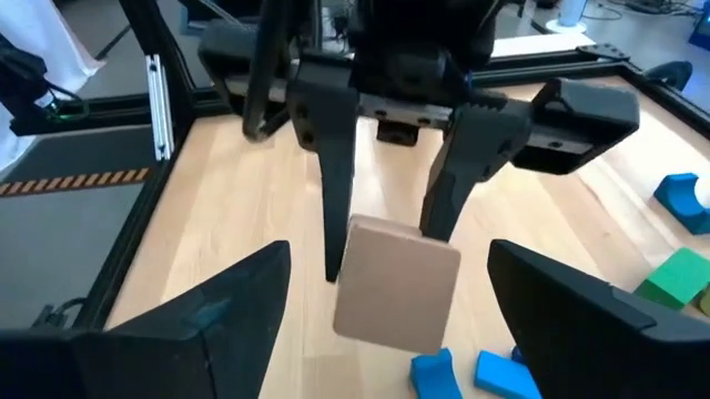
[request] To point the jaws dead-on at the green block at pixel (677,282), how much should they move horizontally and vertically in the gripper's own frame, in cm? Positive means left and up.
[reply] -25.5, -11.2
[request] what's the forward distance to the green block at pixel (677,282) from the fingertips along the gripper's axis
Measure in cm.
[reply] 15.4
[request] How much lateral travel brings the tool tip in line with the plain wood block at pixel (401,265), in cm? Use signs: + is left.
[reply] -0.2
